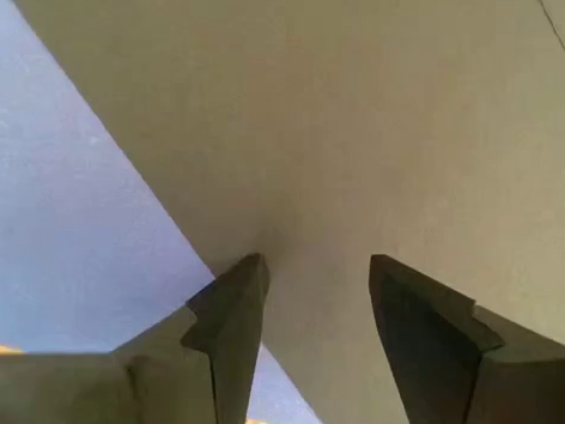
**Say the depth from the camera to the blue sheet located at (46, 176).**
Approximately 8.6 cm

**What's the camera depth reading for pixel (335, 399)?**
Approximately 12.4 cm

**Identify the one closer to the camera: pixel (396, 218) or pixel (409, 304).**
Pixel (409, 304)

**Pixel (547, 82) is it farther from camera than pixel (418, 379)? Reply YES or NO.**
YES

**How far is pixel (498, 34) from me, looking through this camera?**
Approximately 13.5 cm

